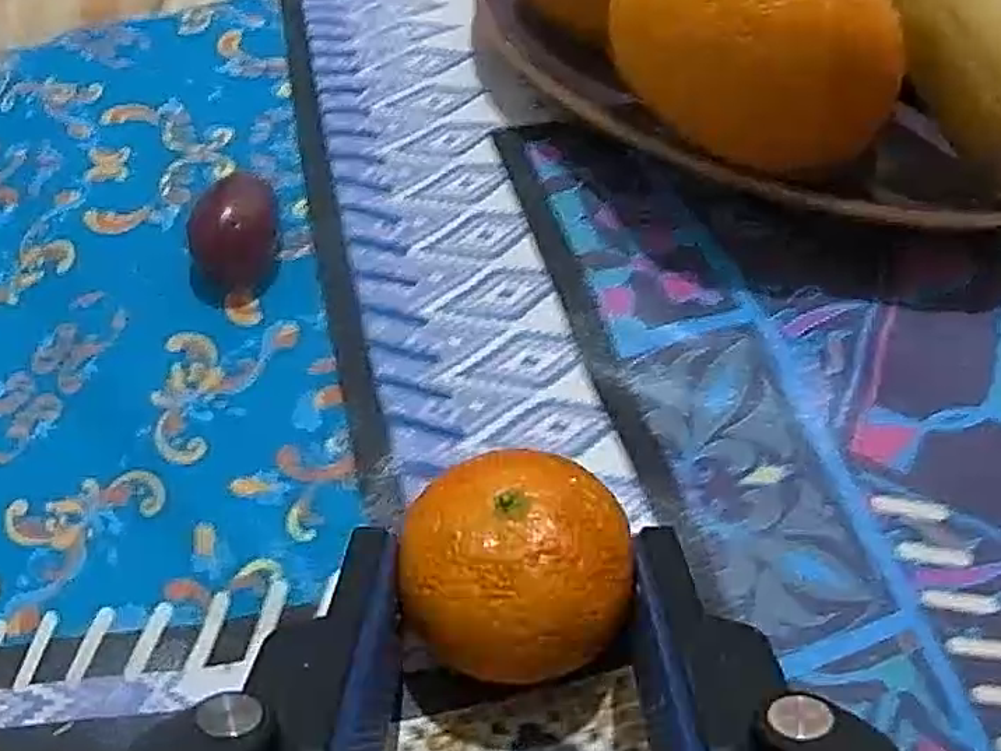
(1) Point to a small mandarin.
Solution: (x=517, y=604)
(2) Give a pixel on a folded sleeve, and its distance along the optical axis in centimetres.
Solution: not in the image
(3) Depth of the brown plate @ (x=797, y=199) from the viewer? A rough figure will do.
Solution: 17 centimeters
